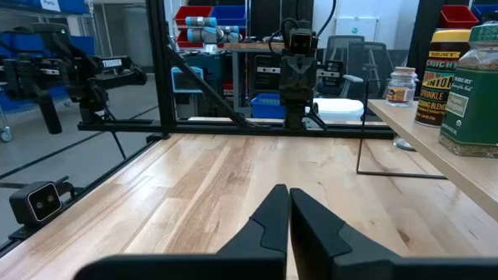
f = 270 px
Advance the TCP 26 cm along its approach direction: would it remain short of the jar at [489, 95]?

no

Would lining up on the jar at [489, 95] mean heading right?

yes

